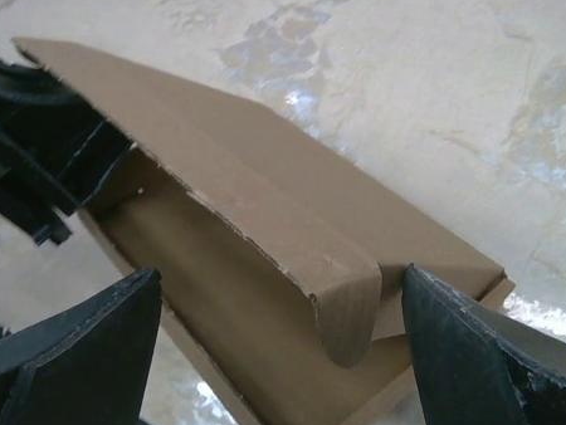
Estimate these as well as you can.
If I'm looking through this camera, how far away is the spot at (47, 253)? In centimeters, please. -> about 39.5 centimeters
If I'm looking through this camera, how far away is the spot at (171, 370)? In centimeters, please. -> about 32.0 centimeters
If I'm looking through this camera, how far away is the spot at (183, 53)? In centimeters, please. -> about 41.3 centimeters
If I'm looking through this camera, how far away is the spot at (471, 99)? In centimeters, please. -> about 30.4 centimeters
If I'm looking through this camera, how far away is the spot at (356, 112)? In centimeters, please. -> about 33.2 centimeters
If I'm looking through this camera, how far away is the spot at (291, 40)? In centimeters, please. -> about 37.3 centimeters
